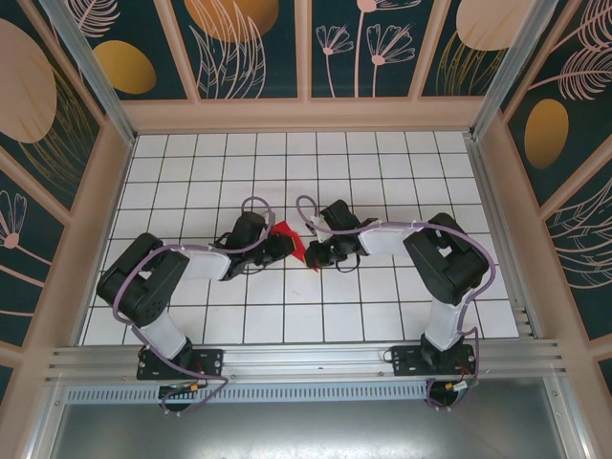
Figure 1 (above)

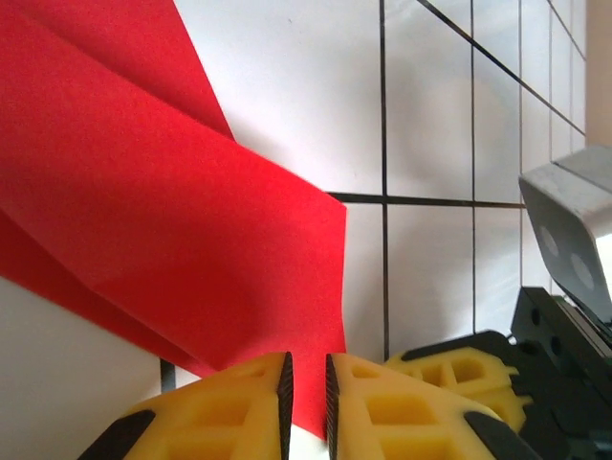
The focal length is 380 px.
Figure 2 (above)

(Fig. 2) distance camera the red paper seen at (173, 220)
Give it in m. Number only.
0.093

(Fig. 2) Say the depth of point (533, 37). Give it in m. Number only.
0.328

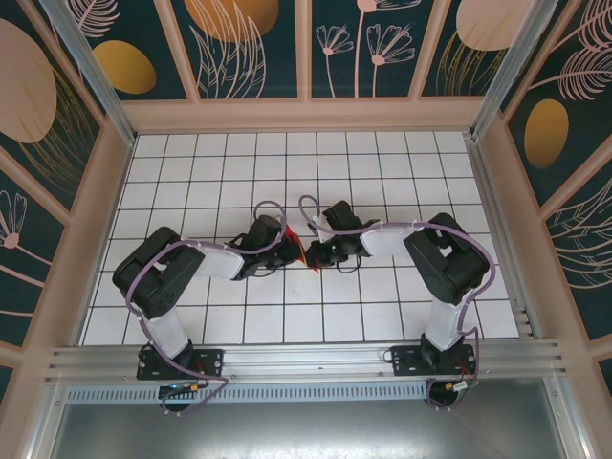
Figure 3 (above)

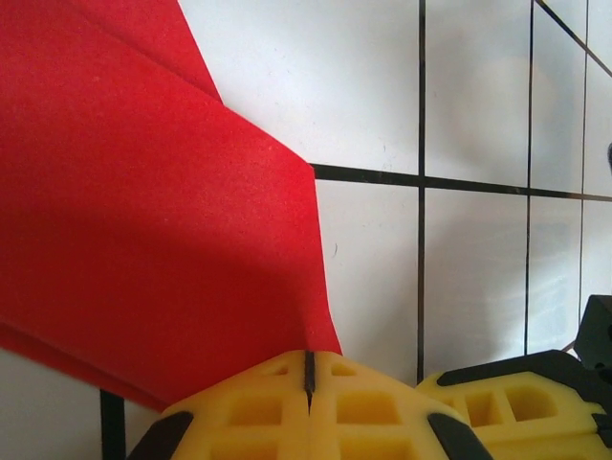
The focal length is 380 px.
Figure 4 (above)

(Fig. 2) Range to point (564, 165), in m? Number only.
0.106

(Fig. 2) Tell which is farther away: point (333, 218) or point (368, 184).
point (368, 184)

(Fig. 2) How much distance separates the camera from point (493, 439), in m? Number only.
0.057

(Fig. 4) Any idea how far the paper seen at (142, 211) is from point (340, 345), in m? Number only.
0.066

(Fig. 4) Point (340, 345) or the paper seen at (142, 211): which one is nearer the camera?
paper seen at (142, 211)

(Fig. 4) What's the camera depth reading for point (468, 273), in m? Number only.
0.155

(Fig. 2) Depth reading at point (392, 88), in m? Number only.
0.168

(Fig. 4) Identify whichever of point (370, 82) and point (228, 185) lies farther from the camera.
point (370, 82)

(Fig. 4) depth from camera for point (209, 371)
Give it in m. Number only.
0.079

